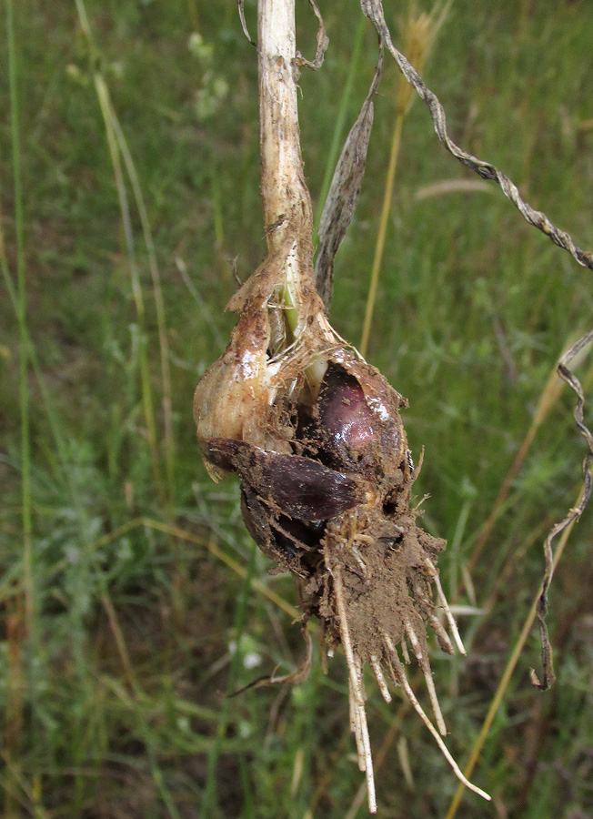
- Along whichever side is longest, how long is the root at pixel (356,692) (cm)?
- 4.0 centimetres
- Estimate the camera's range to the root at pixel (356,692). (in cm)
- 16.7 centimetres
